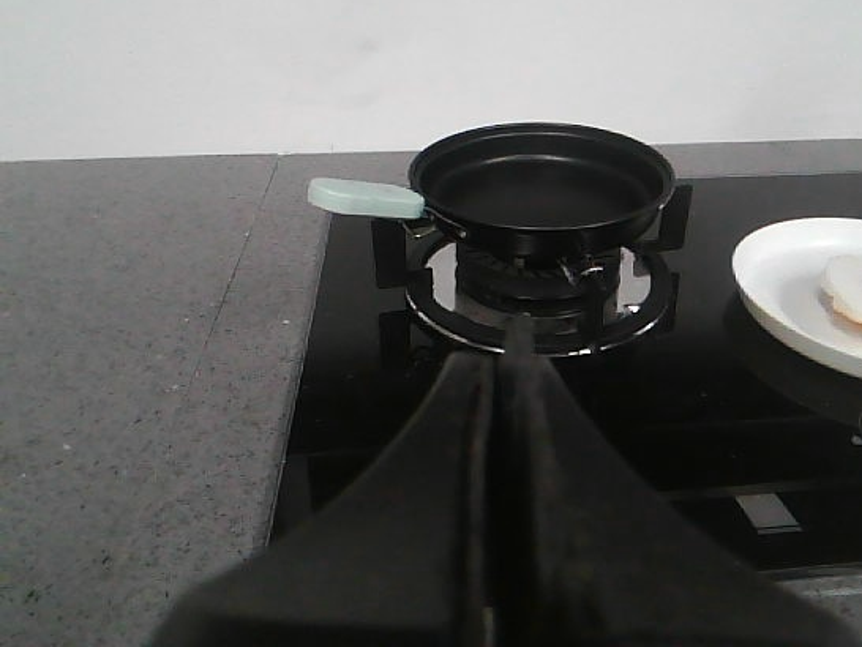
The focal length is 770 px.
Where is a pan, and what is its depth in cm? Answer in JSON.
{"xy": [517, 190], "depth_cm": 53.2}
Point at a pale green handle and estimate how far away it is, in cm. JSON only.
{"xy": [338, 196], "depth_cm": 38.5}
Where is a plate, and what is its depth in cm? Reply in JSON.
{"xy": [780, 259], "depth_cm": 54.1}
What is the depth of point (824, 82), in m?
0.78
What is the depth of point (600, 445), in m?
0.09
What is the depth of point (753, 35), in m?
0.75
